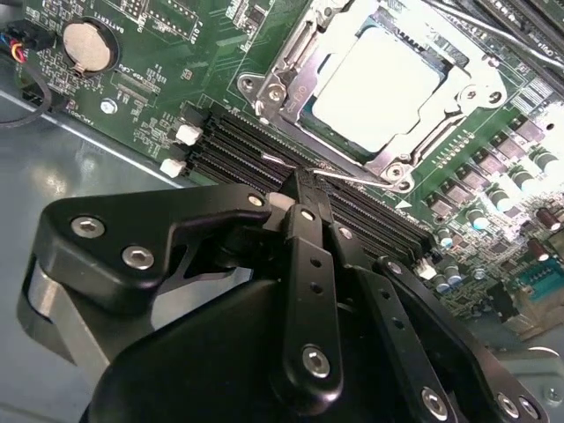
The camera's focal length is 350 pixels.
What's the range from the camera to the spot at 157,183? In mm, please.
179 mm
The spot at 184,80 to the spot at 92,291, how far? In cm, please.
11.9 cm
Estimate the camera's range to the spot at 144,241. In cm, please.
7.4 cm
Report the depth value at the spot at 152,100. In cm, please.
16.5 cm
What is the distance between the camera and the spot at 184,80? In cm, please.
15.9 cm
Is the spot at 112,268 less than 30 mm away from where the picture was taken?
no
